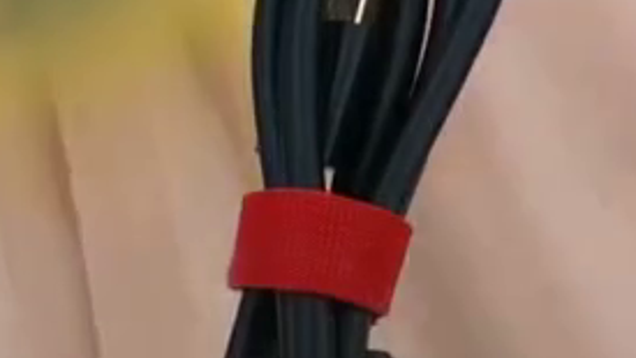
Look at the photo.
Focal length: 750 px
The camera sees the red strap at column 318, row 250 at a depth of 9.6 cm.
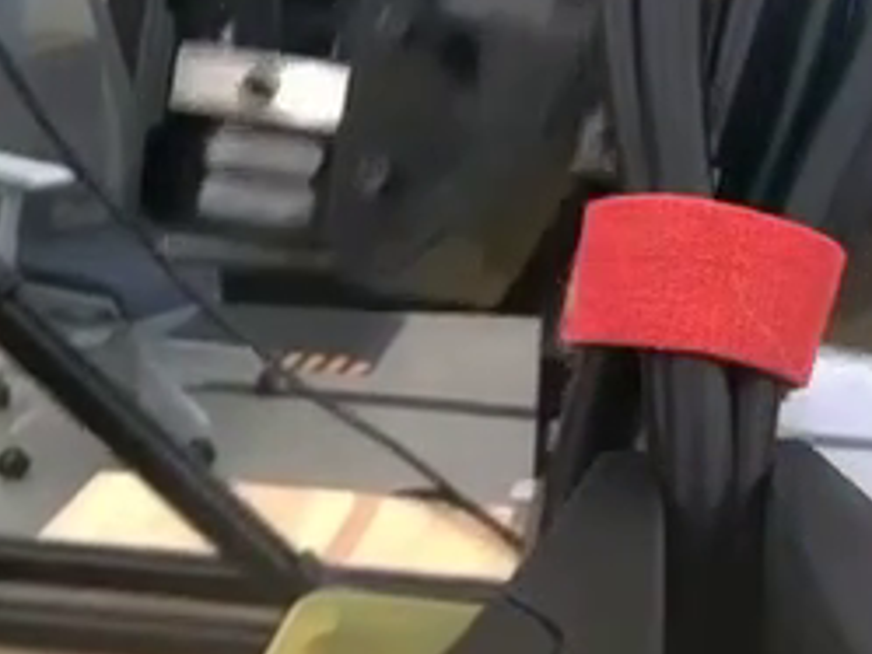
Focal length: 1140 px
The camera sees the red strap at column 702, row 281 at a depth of 9.6 cm.
